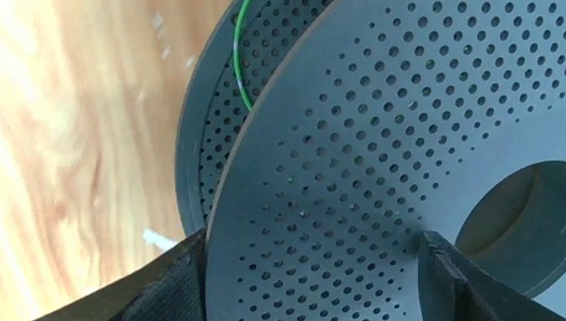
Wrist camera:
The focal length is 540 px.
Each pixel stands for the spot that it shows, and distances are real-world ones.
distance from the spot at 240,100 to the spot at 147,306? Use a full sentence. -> Going straight from the spot at 240,100 to the spot at 147,306 covers 9.4 centimeters.
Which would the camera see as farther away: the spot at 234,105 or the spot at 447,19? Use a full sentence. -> In terms of distance to the camera, between the spot at 234,105 and the spot at 447,19 the larger belongs to the spot at 234,105.
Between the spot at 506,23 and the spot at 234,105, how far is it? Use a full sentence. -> A string stretched from the spot at 234,105 to the spot at 506,23 would measure 8.5 centimeters.
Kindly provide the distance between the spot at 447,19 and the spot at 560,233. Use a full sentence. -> The estimated distance from the spot at 560,233 to the spot at 447,19 is 9.6 centimeters.
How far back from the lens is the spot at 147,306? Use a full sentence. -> From the look of it, the spot at 147,306 is 9.0 centimeters from the camera.
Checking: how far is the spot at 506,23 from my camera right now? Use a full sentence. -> The camera sees the spot at 506,23 at a depth of 12.4 centimeters.
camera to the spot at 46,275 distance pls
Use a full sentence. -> In this image, the depth of the spot at 46,275 is roughly 19.3 centimeters.
